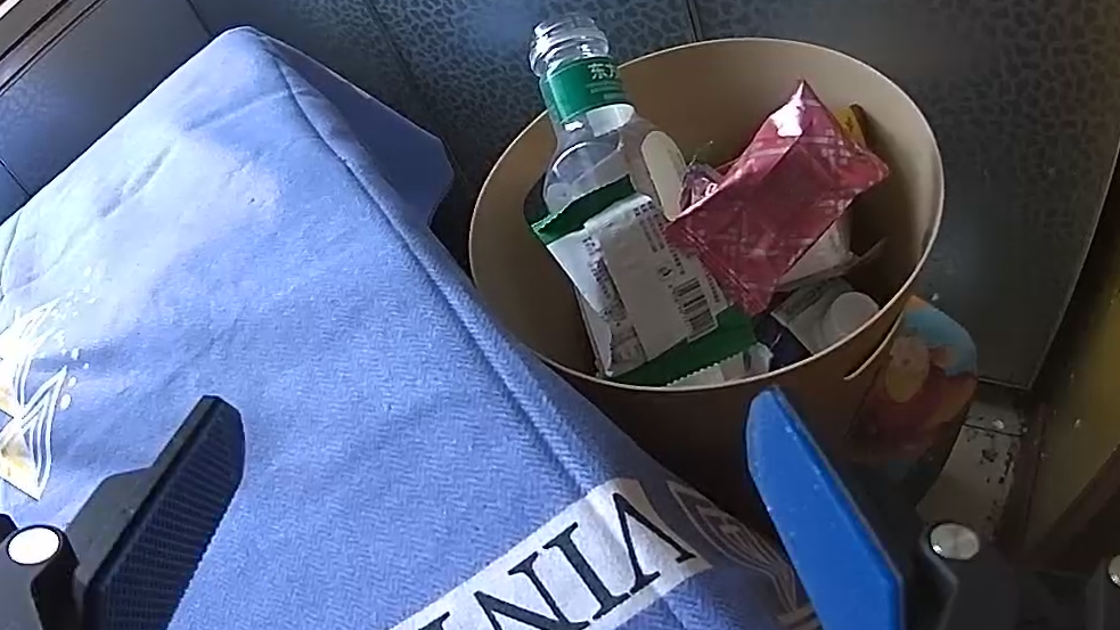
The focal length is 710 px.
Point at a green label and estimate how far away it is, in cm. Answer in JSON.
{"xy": [572, 89], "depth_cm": 32.9}
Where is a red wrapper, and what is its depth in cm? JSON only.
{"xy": [800, 171], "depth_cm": 24.6}
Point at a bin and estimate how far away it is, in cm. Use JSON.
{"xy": [711, 93], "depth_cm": 36.2}
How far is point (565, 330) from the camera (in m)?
0.342
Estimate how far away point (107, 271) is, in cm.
34.0
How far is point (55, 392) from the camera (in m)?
0.293
